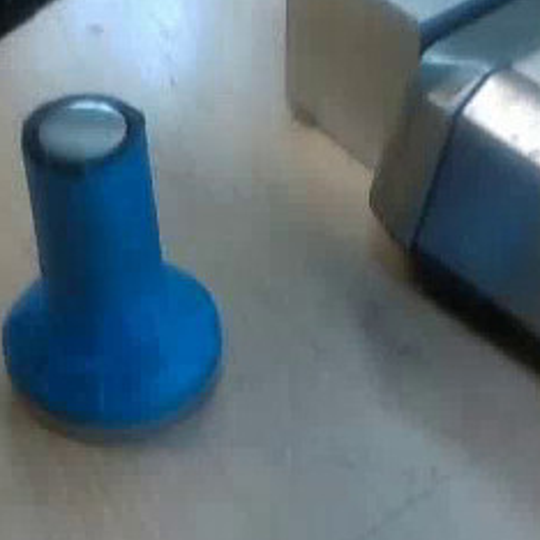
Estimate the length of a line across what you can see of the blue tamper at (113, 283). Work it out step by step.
Actual size ≈ 7.5 cm
Endpoints: (113, 98), (113, 437)
Size in the image = 437 − 98 = 339 px
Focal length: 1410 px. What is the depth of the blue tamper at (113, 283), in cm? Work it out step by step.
Depth = focal length × actual size ÷ size in the image = 1410 × 7.5 ÷ 339 = 31.2 cm
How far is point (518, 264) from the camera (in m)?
0.31
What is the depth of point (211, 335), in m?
0.32
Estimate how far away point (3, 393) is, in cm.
33.1
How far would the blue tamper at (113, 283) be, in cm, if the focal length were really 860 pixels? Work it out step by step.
Depth = focal length × actual size ÷ size in the image = 860 × 7.5 ÷ 339 = 19.0 cm
